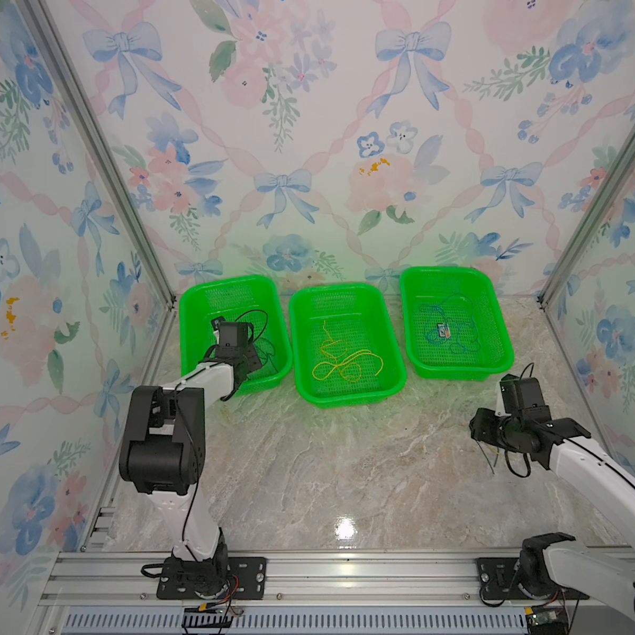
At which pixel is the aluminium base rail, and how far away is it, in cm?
(440, 584), 110.3 cm
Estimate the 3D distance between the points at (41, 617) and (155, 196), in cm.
92.0
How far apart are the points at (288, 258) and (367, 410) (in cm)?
49.9
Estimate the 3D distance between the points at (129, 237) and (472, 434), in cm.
97.9
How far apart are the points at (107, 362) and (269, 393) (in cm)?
39.2
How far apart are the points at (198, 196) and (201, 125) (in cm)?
17.9
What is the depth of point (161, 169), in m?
0.951
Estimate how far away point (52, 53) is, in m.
0.738
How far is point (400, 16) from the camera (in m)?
0.735
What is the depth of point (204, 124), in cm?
87.6
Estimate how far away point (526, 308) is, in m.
1.210
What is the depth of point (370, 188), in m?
0.988
